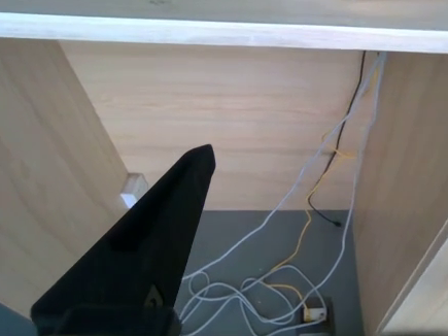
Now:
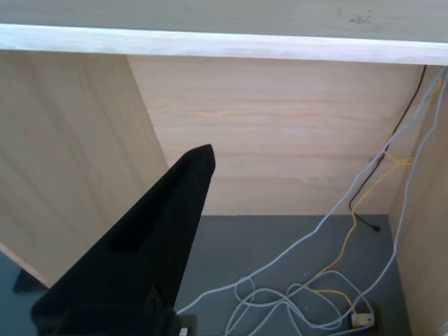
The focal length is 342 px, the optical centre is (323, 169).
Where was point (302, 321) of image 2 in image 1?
[253, 315]
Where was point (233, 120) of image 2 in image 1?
[179, 113]
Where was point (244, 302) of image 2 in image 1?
[197, 296]
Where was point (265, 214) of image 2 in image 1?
[226, 209]
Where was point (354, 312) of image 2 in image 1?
[305, 307]
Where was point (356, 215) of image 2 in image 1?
[315, 211]
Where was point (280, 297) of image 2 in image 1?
[233, 291]
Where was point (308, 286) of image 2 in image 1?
[263, 280]
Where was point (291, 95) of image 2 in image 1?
[234, 88]
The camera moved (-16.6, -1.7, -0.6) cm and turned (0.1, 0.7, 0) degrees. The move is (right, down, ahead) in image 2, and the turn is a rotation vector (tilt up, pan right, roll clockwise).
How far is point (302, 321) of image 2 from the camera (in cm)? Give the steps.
Match in image 1: (253, 315)
Lens distortion: small
Without the rotation = (253, 315) rotated by (-0.1, -0.7, 0) degrees = (249, 316)
Disparity in x = 249 − 302 = -53 px
Pixels from centre = 249 − 323 = -74 px
Depth = (focal length × move right − pixels from centre × move ahead) ÷ disparity = (342 × (-16.6) − (-74) × (-0.6)) ÷ (-53) = (-5677.2 − 44.4) ÷ (-53) = -5721.6 ÷ (-53) = 108.0 cm
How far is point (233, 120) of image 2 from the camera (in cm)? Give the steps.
Match in image 1: (179, 113)
Lens distortion: small
Without the rotation = (179, 113) rotated by (-0.1, -0.7, 0) degrees = (174, 113)
Disparity in x = 174 − 233 = -59 px
Pixels from centre = 174 − 323 = -149 px
Depth = (focal length × move right − pixels from centre × move ahead) ÷ disparity = (342 × (-16.6) − (-149) × (-0.6)) ÷ (-59) = (-5677.2 − 89.4) ÷ (-59) = -5766.6 ÷ (-59) = 97.7 cm
